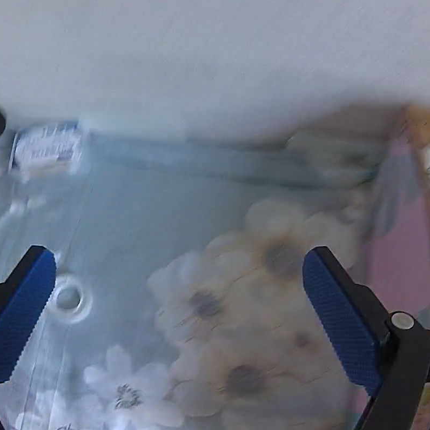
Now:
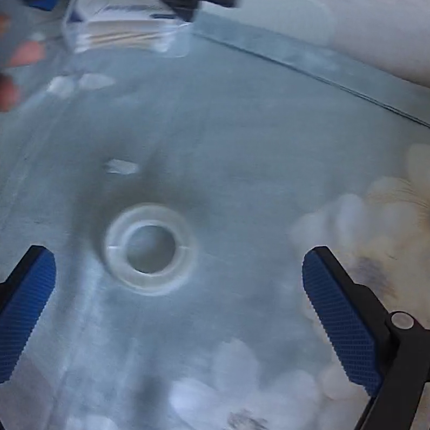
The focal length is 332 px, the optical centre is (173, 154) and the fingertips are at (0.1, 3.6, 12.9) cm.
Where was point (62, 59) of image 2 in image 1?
[15, 189]
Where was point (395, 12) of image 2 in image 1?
[223, 105]
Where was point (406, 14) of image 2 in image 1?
[233, 104]
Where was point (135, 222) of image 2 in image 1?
[60, 285]
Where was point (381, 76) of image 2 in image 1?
[228, 155]
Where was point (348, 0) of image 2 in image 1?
[187, 106]
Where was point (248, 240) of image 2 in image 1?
[122, 289]
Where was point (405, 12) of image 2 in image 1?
[232, 103]
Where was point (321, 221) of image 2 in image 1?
[168, 272]
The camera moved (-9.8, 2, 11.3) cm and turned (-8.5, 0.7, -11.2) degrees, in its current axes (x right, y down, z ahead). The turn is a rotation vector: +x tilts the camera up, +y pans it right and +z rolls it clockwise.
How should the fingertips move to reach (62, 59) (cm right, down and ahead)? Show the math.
In image 1: (15, 189)
Lens distortion: too large to triangulate
Depth by eye ≈ 21.1 cm
Right of the camera ≈ -7.6 cm
Down from the camera ≈ -6.5 cm
Offset = (right, down, depth) - fingertips = (-7.6, -6.5, 21.1) - (0.1, 3.6, 12.9) = (-7.7, -10.1, 8.2) cm
Between the fingers? no
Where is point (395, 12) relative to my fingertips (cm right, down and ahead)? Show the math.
In image 1: (223, 105)
Lens distortion: too large to triangulate
Depth by eye ≈ 17.6 cm
Right of the camera ≈ 15.3 cm
Down from the camera ≈ -9.8 cm
Offset = (right, down, depth) - fingertips = (15.3, -9.8, 17.6) - (0.1, 3.6, 12.9) = (15.2, -13.4, 4.7) cm
Between the fingers? no
